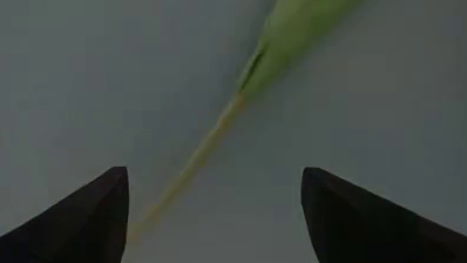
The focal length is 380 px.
Please report the left/right offset of the stem at <181, 181> from the gripper. A rough figure will do.
Answer: 11 millimetres to the left.
What's the camera's distance to the stem at <181, 181>? A rough figure will do.
Answer: 151 millimetres.
